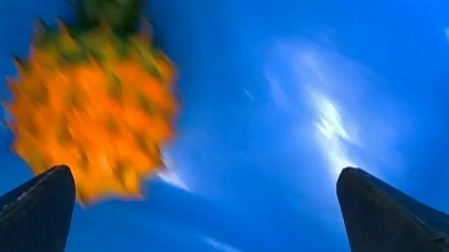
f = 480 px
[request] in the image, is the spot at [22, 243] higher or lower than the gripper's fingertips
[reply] lower
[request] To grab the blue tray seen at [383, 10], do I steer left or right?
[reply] right
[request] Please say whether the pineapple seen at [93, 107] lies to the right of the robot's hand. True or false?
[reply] false
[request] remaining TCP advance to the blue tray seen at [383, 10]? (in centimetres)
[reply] 19.2
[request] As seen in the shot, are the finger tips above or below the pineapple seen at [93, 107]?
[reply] below
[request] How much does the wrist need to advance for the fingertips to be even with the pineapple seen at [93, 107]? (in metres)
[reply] 0.084
